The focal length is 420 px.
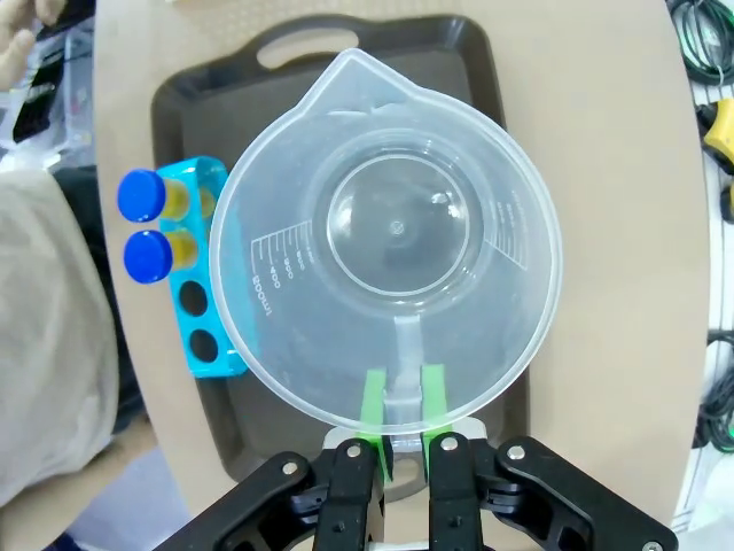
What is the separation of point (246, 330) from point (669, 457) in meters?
0.478

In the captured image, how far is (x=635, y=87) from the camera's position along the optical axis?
294 millimetres

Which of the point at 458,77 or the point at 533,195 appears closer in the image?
the point at 533,195

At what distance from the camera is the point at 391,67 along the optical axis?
0.312 m

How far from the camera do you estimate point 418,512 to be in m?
0.385

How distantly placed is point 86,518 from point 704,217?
2.714 metres

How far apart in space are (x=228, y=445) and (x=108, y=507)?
2001 millimetres

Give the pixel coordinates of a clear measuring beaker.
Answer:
[396,230]

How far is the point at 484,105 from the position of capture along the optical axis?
0.979 feet

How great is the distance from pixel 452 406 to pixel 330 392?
39 mm

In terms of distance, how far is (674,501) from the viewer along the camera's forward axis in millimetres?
362

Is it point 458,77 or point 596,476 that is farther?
point 596,476

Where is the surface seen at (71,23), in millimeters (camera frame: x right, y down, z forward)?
(-1142, -988, 1064)

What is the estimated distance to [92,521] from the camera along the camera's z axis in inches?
65.31

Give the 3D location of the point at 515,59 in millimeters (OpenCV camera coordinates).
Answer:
(123, -188, 302)

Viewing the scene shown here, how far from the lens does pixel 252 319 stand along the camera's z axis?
12.4 cm

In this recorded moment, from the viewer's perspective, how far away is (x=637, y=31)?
0.924 feet

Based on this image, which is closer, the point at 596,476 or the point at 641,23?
the point at 641,23
